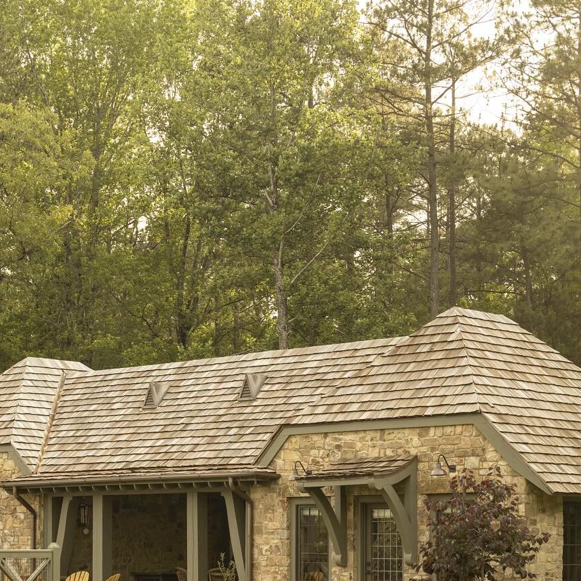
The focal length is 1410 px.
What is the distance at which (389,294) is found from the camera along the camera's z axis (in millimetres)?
39973

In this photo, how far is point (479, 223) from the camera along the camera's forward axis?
42423 millimetres

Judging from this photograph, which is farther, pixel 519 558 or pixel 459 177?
pixel 459 177

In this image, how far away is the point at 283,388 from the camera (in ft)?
84.2

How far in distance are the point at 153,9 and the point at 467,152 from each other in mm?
14211

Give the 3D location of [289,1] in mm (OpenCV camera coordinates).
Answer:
(-20, -8639, 42146)

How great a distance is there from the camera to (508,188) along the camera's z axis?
1596 inches

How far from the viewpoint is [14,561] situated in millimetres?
26692

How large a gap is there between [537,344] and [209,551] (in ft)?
25.9

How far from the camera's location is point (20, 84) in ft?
154

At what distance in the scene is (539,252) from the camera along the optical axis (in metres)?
41.4

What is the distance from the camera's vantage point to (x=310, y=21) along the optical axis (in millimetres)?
41634

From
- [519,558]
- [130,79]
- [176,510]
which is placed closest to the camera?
[519,558]

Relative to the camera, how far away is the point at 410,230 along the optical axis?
43973 mm

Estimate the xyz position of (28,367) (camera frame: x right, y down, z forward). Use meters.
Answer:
(-5.59, 1.64, 30.21)

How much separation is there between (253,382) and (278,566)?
13.8 ft

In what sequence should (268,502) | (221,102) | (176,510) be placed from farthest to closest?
(221,102) → (176,510) → (268,502)

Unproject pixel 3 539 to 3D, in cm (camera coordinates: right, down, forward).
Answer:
(-554, 479, 2731)

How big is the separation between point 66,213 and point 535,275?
14.2 m

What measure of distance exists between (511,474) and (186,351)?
75.5 feet

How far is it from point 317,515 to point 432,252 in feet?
58.1

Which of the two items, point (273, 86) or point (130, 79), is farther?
point (130, 79)
